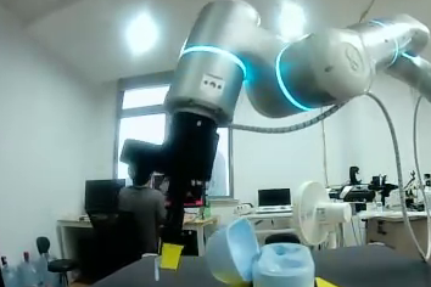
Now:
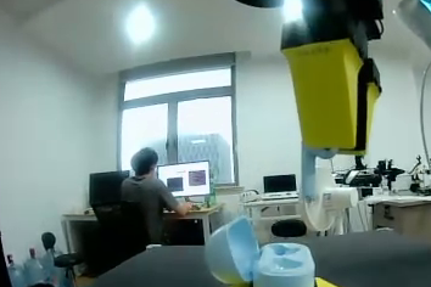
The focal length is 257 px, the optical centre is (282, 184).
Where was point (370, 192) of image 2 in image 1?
[364, 207]
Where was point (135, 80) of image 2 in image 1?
[134, 89]
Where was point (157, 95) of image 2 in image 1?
[155, 105]
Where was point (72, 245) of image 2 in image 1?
[66, 251]
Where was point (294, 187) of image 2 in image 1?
[288, 201]
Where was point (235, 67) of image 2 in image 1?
hidden
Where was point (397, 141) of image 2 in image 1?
[391, 157]
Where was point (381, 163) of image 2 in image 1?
[375, 179]
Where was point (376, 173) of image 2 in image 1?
[370, 188]
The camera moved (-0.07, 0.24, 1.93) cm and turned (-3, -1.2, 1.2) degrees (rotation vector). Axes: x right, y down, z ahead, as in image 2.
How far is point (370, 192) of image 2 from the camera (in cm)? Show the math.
Same point in image 1: (364, 207)
Lens distortion: small
Corrected for the turn = (364, 207) rotated by (3, 1.2, -1.2) degrees = (370, 192)
Shift in x = 370 − 370 = 0 px, too small to triangulate
Estimated depth ≈ 173.7 cm
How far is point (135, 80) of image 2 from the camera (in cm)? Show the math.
Same point in image 1: (134, 89)
Lens distortion: too large to triangulate
Estimated depth ≈ 274.2 cm
